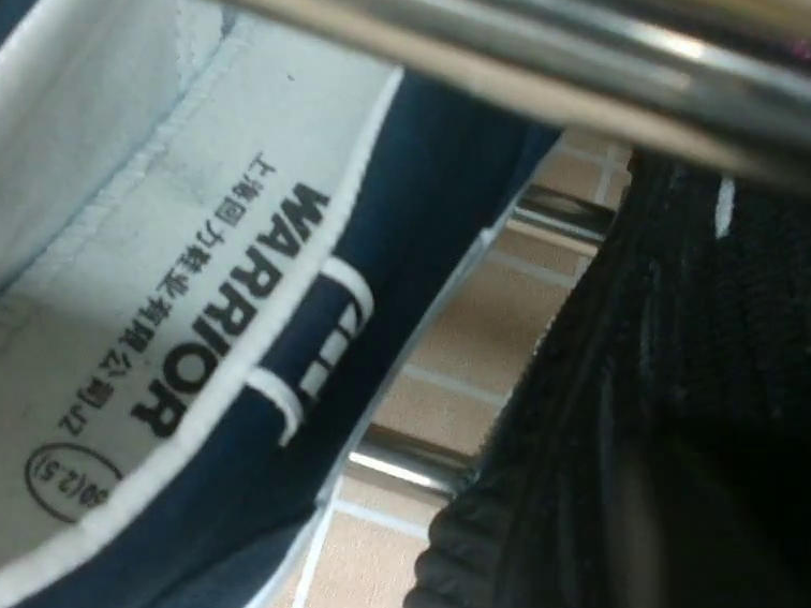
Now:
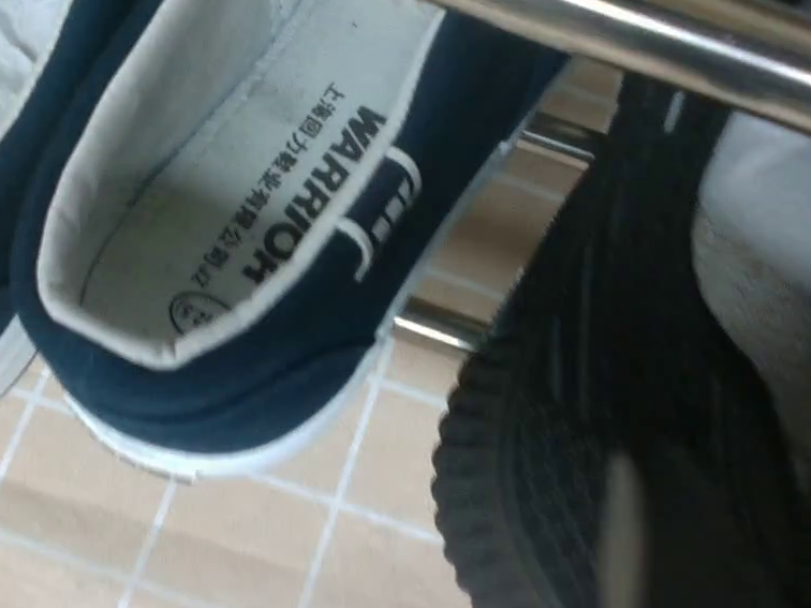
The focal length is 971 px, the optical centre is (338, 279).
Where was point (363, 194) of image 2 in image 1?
[287, 330]
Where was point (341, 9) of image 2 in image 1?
[274, 57]
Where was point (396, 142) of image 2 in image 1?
[337, 249]
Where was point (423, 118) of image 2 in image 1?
[374, 215]
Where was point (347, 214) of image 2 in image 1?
[262, 363]
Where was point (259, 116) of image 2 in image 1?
[160, 198]
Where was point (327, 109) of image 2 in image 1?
[253, 188]
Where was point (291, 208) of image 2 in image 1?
[201, 322]
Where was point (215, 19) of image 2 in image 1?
[89, 72]
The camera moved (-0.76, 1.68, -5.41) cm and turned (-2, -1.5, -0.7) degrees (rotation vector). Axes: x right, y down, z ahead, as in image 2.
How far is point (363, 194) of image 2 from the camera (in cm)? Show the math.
Same point in image 1: (287, 330)
Lens distortion: small
Corrected for the turn = (287, 330) rotated by (2, 1.5, 0.7) degrees = (312, 296)
Shift in y = 296 − 194 = 102 px
Pixels from centre = 296 − 279 = 17 px
Depth = (focal length × move down − pixels from centre × move ahead) ÷ shift = (971 × 1.68 − 17 × (-5.41)) ÷ 102 = (1631.28 − (-91.97)) ÷ 102 = 1723.25 ÷ 102 = 16.9 cm
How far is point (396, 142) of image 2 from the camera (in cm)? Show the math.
Same point in image 1: (337, 249)
Lens distortion: small
Corrected for the turn = (337, 249) rotated by (2, 1.5, 0.7) degrees = (363, 215)
Shift in y = 215 − 142 = 73 px
Pixels from centre = 215 − 279 = -64 px
Depth = (focal length × move down − pixels from centre × move ahead) ÷ shift = (971 × 1.68 − (-64) × (-5.41)) ÷ 73 = (1631.28 − 346.24) ÷ 73 = 1285.04 ÷ 73 = 17.6 cm
